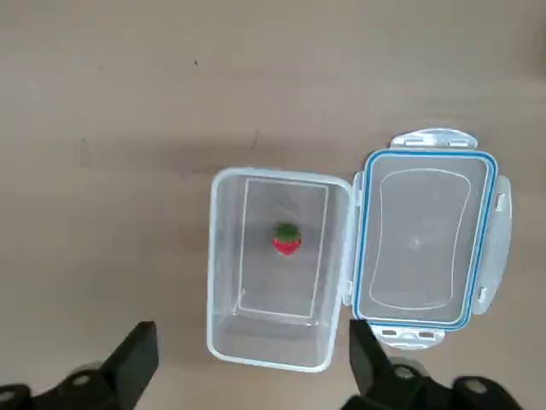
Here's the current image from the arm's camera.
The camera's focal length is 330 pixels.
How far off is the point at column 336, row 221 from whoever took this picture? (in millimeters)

about 359 millimeters

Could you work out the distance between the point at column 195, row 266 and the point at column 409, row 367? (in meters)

about 0.325 meters

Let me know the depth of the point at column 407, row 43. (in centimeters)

about 30.9 centimeters

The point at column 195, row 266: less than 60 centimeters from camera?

yes

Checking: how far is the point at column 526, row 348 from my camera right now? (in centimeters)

about 37.5 centimeters

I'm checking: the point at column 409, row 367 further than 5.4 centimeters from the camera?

yes

